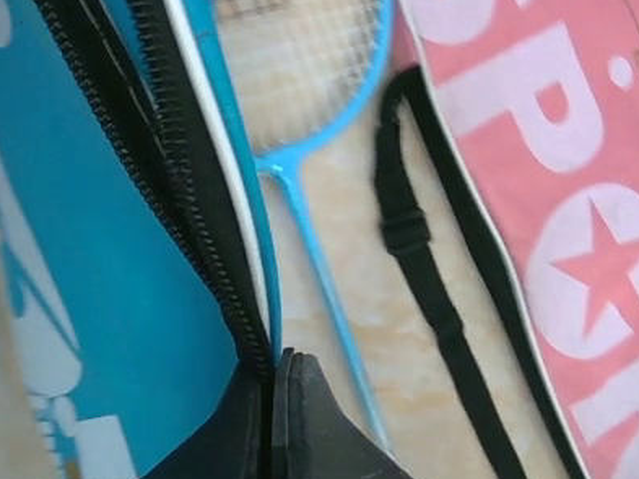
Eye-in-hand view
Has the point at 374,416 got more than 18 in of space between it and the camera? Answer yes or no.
No.
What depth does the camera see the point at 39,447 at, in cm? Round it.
Approx. 28 cm.
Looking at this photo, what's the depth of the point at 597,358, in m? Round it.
Approx. 0.39 m.
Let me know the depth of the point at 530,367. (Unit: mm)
Approx. 390 mm.
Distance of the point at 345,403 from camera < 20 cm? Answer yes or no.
No.
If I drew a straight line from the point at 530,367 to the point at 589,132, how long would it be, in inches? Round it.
Approx. 5 in.
